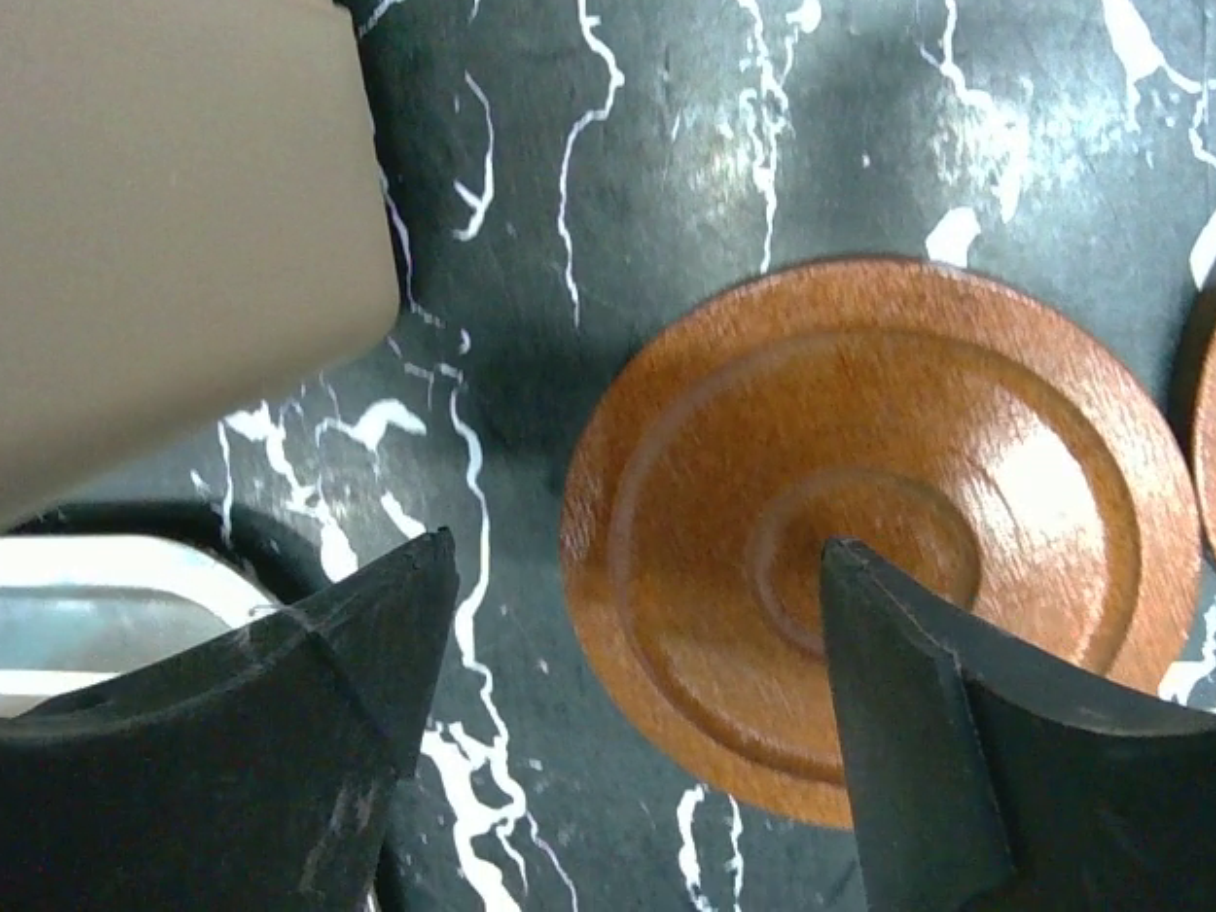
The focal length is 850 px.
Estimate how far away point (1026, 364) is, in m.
0.13
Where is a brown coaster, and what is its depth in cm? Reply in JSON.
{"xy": [870, 401], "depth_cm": 14.1}
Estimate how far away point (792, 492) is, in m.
0.15
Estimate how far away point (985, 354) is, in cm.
13.3
